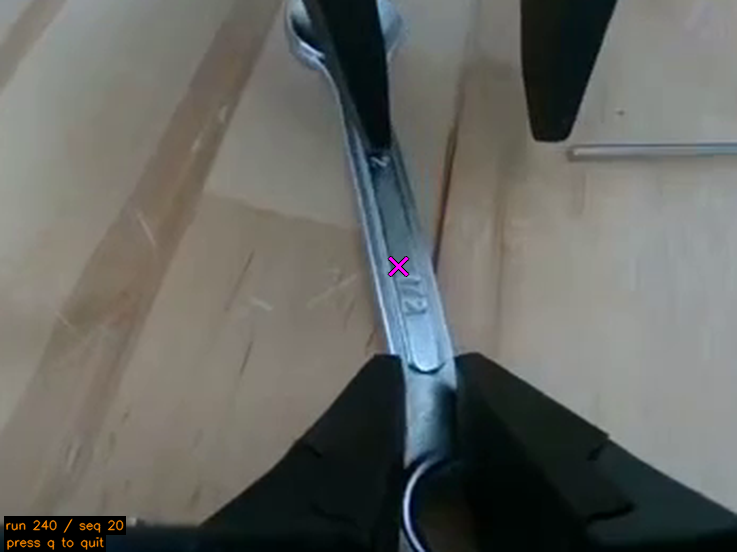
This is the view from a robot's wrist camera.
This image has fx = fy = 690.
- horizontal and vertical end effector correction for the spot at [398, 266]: 0.6 cm left / 2.0 cm up
